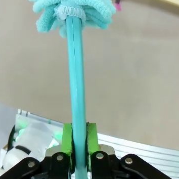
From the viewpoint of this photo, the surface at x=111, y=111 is twenty-two inches away.
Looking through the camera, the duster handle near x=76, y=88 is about five inches away.
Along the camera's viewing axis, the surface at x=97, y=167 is four inches out.
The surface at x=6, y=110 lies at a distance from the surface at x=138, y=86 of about fifty-six inches.
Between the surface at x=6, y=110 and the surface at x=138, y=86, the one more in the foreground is the surface at x=138, y=86.
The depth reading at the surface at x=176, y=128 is twenty-two inches.
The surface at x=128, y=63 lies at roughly twenty inches from the camera.
